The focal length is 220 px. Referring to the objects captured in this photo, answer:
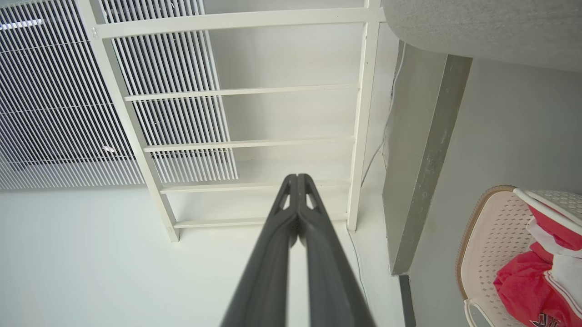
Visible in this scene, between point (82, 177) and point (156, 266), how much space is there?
621 mm

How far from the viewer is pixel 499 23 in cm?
17.2

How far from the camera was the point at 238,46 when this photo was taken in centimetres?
91.0

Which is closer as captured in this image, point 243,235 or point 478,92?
point 478,92

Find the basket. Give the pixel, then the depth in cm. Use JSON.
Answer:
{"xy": [489, 241], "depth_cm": 43.8}

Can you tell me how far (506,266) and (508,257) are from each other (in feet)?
0.084

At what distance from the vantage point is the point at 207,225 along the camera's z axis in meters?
1.026

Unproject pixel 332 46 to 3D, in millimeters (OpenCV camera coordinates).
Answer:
(170, -480, 914)

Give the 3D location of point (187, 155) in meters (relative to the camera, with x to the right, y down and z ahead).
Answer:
(-0.436, -0.031, 0.928)

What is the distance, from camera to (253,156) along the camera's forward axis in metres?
1.125

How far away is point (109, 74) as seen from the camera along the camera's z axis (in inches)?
28.16

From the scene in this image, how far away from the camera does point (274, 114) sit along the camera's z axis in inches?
41.24

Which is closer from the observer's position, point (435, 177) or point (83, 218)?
point (435, 177)

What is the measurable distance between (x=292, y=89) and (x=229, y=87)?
37.3 centimetres

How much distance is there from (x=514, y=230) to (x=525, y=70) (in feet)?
1.072

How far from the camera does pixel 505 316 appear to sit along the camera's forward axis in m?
0.401

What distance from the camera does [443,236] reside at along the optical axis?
0.739 metres
